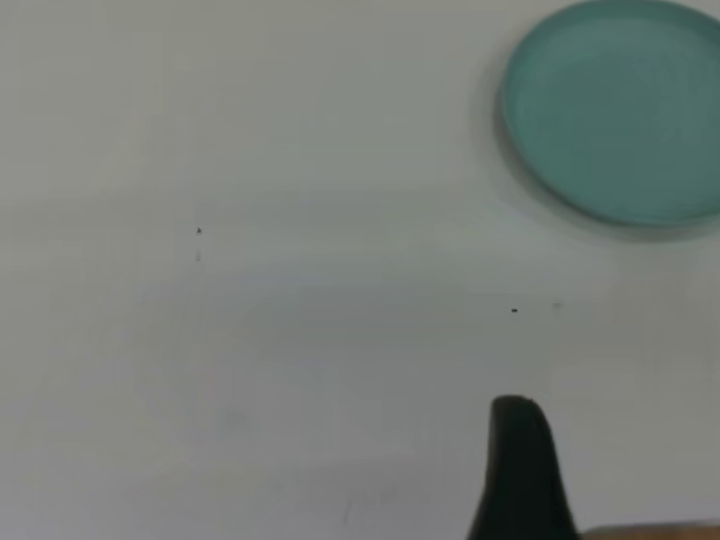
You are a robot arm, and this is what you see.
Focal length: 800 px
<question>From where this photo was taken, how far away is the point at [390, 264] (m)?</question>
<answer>0.524</answer>
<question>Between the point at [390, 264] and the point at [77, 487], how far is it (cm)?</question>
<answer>22.7</answer>
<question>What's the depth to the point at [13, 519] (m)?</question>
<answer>0.455</answer>
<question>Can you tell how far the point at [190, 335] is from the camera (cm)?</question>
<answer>50.3</answer>
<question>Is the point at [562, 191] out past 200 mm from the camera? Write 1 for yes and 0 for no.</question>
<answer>1</answer>
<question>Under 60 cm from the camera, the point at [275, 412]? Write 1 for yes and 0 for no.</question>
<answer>1</answer>
